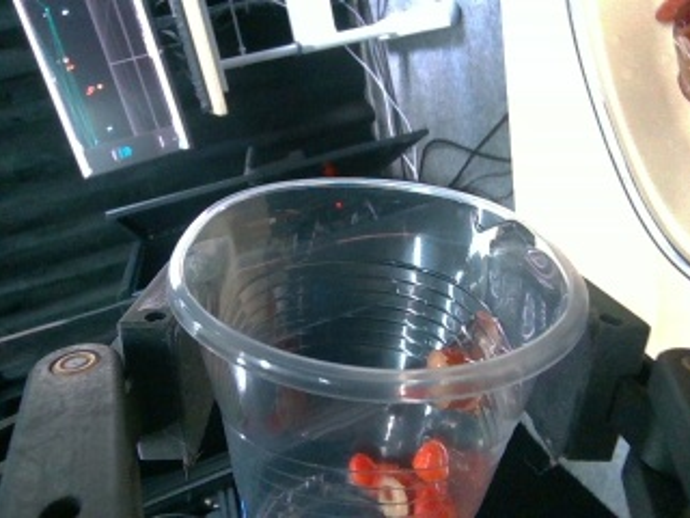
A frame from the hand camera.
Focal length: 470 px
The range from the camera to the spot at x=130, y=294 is 130.5 cm.
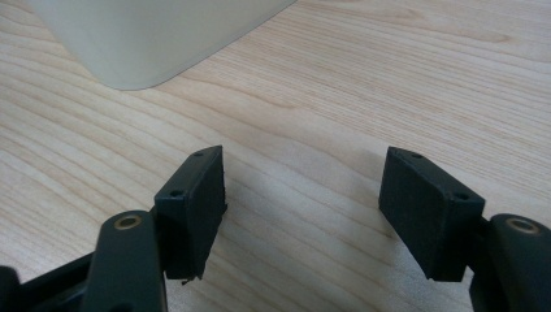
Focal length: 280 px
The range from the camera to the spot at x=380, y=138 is 12.1 cm.
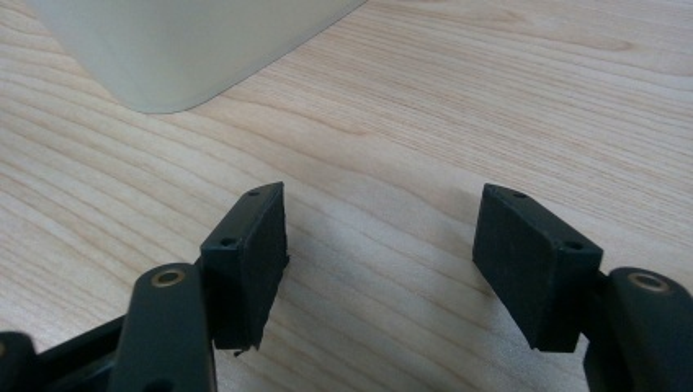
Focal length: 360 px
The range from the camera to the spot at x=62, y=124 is 13.4 cm.
